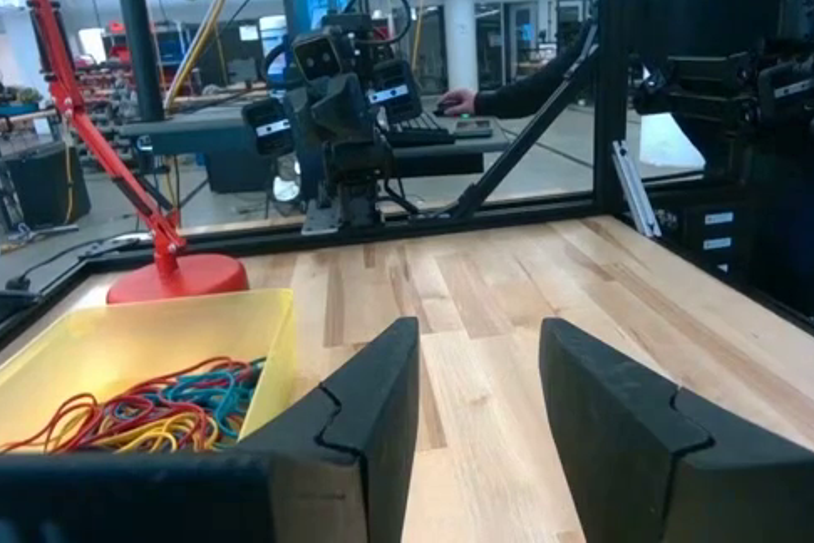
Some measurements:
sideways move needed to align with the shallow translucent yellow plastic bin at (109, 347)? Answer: 0.241 metres left, approximately.
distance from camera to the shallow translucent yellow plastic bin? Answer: 0.385 metres or so.
